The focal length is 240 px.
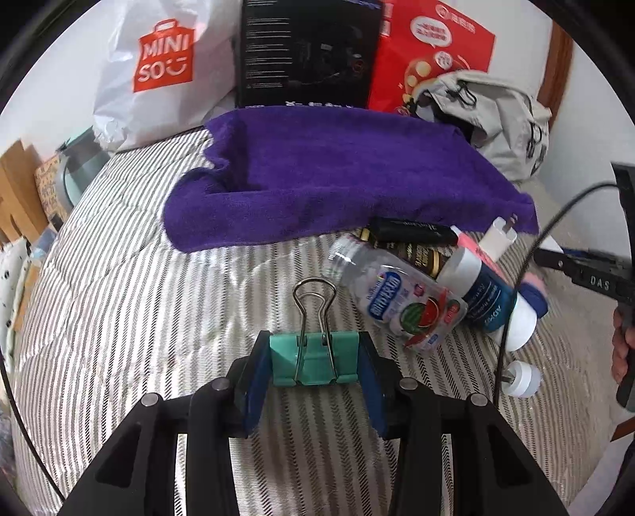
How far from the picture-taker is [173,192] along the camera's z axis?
13.7cm

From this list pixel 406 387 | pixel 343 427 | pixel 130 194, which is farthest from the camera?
pixel 130 194

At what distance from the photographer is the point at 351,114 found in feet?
0.890

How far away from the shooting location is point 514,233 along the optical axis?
0.163 metres

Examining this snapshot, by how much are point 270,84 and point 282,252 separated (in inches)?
11.91

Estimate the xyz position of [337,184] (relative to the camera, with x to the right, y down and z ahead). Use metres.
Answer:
(0.021, -0.080, 0.204)

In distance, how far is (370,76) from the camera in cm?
28.2

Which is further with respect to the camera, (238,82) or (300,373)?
(238,82)

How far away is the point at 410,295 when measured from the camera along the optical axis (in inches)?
4.36

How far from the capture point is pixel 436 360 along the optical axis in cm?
12.2

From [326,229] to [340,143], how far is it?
157 millimetres

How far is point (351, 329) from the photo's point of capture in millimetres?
131

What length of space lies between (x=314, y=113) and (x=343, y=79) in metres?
0.110

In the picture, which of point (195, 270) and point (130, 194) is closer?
point (195, 270)

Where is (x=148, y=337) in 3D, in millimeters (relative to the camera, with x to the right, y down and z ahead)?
(-99, 37, 118)

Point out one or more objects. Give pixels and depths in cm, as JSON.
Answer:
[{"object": "green clip", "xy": [314, 359], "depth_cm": 10.4}]

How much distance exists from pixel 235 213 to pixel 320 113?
21.9cm

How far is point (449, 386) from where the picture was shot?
0.367ft
